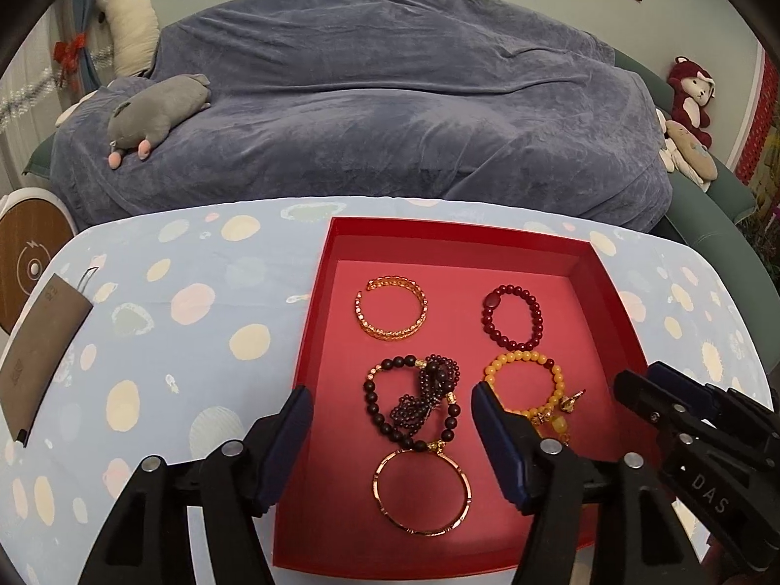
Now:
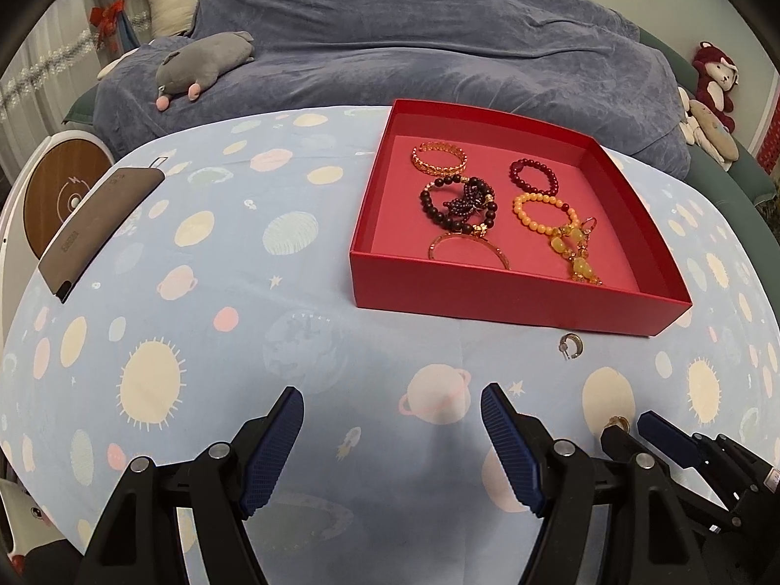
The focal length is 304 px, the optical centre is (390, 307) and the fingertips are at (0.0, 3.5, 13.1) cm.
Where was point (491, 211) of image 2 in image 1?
[452, 417]
